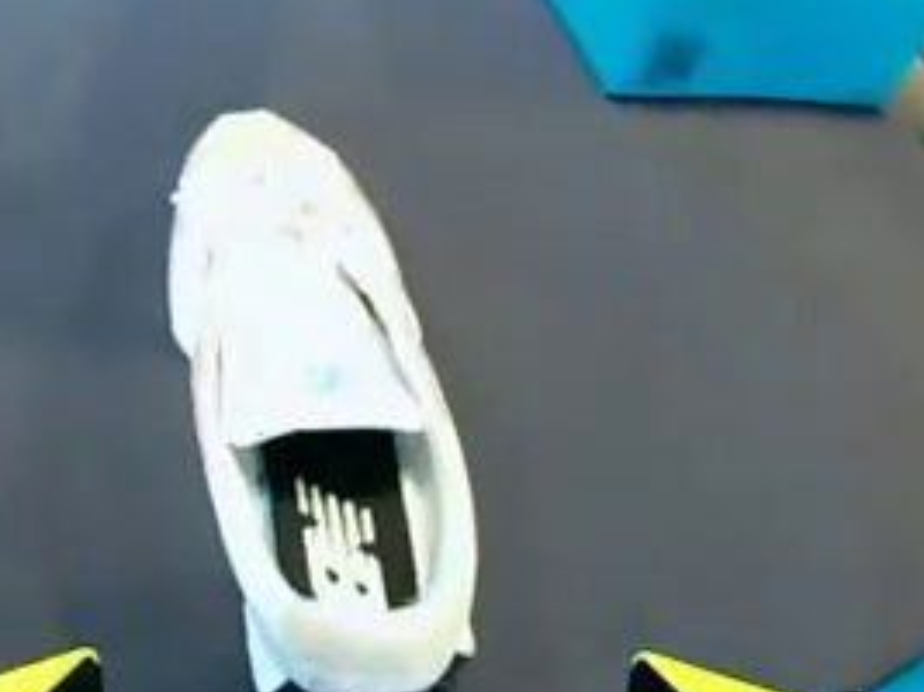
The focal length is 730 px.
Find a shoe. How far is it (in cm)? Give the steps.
Position in the image: (320, 385)
Opposite edges: (198, 435), (437, 379)
Size in pixels = sqrt((437 - 198)^2 + (435 - 379)^2) = 245 px
Real size ≈ 8.7 cm
Distance from the camera = focal length * real size / size in pixels = 730 * 8.7 / 245 = 25.9 cm
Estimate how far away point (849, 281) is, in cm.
41.0
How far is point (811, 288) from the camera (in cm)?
40.4
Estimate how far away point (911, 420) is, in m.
0.372
